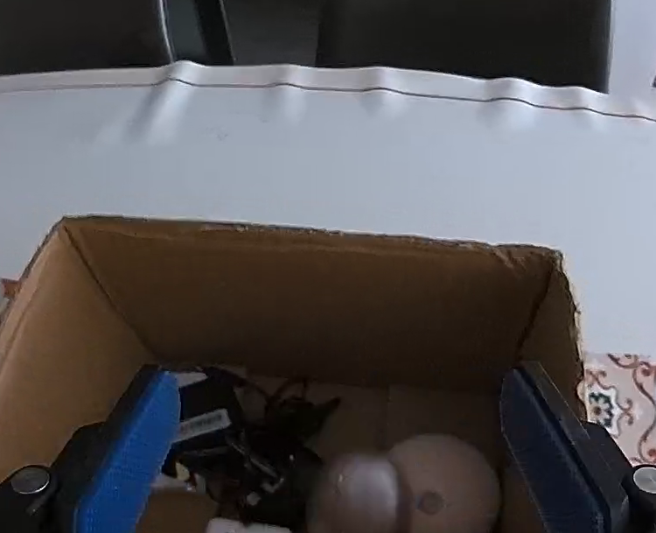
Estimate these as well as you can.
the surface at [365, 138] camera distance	47.3 centimeters
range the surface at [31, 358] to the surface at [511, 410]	21.1 centimeters
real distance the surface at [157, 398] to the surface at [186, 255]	14.2 centimeters
